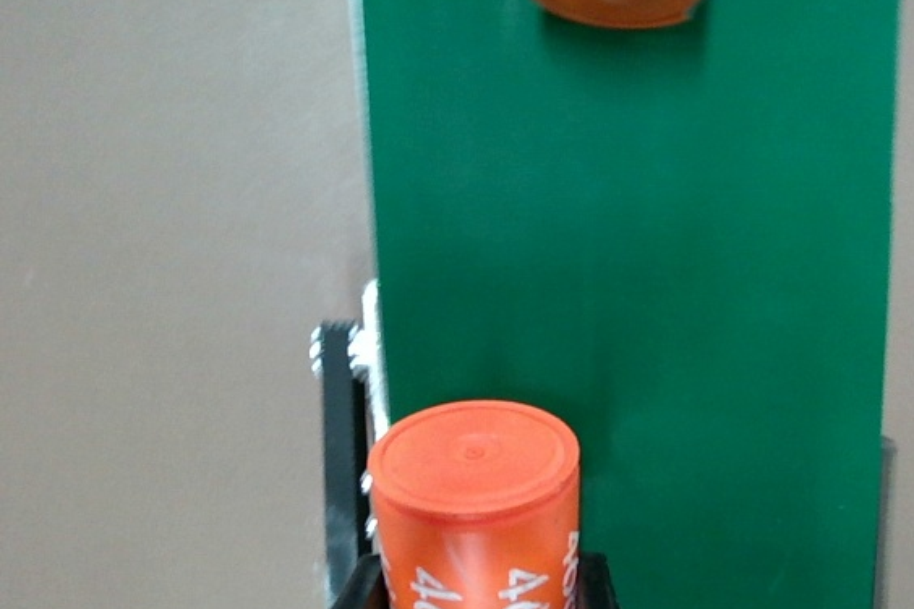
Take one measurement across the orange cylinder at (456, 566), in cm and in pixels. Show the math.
Real size ≈ 4.1 cm
Edges: (383, 566), (576, 566)
Apparent size = 576 − 383 = 193 px
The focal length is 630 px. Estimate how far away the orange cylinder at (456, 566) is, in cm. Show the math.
Depth = focal length × real size / apparent size = 630 × 4.1 / 193 = 13.4 cm
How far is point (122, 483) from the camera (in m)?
0.250
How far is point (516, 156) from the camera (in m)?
0.172
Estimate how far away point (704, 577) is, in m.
0.196
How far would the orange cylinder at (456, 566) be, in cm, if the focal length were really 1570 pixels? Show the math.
Depth = focal length × real size / apparent size = 1570 × 4.1 / 193 = 33.4 cm
